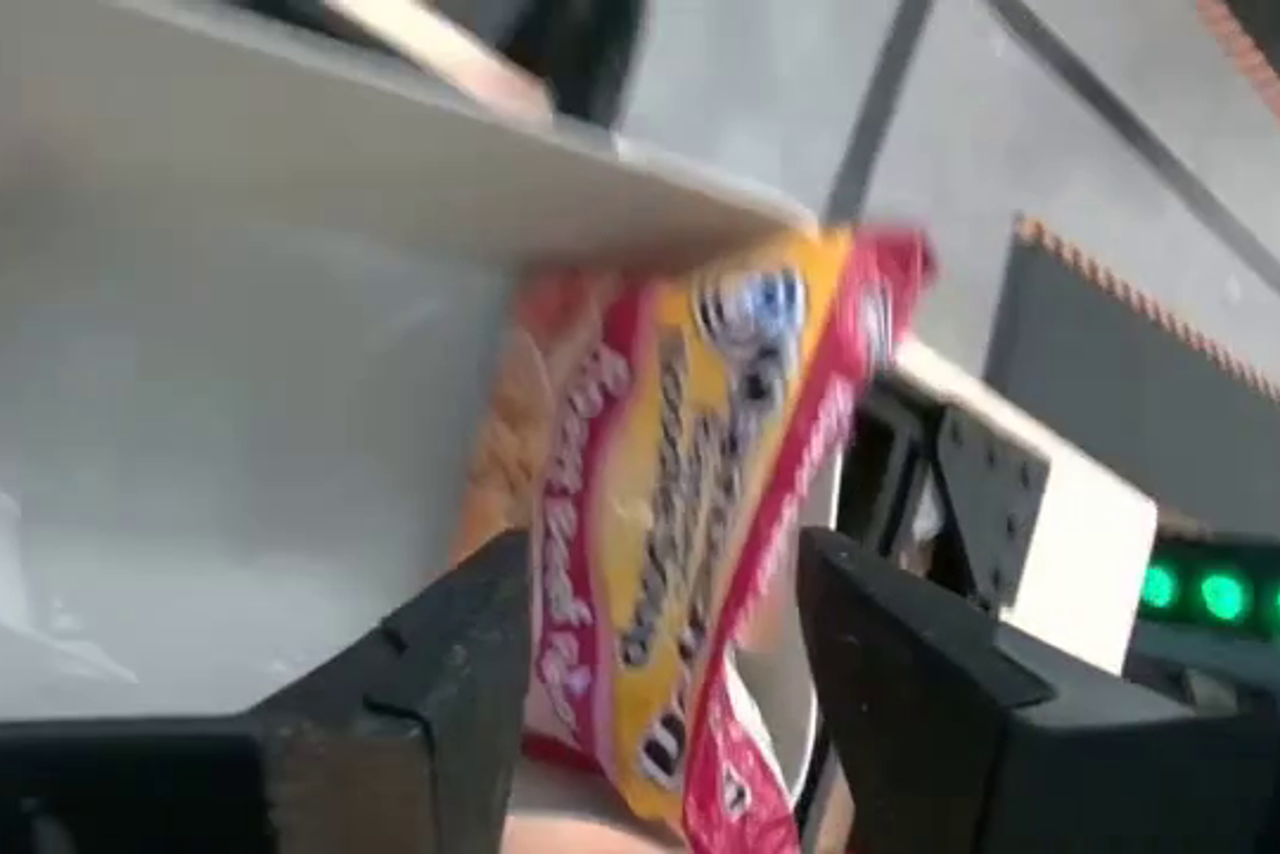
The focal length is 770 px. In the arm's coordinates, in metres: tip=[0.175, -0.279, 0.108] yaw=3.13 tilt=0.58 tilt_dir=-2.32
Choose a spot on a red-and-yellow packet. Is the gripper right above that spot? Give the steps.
Red-and-yellow packet: at (709, 534)
Spot straight below the gripper: (489, 516)
Gap right in the image ≈ 0.025 m
Gap up in the image ≈ -0.001 m
Image right, in the arm's axes = (cos(yaw), sin(yaw)) = (cos(3.13), sin(3.13)) = (-1.000, 0.012)
Image up, in the arm's axes = (-sin(yaw), cos(yaw)) = (-0.012, -1.000)
Move = gap right * image right + gap up * image up = 0.025 * (-1.000, 0.012) + (-0.001) * (-0.012, -1.000) = (-0.025, 0.001) m
New position = tip + move = (0.175, -0.279) + (-0.025, 0.001) = (0.150, -0.278) m
Distance to move = sqrt((-0.025)^2 + 0.001^2) = 0.025 m
Lined up (within 0.02 m)? 0.025 >= 0.02, so no
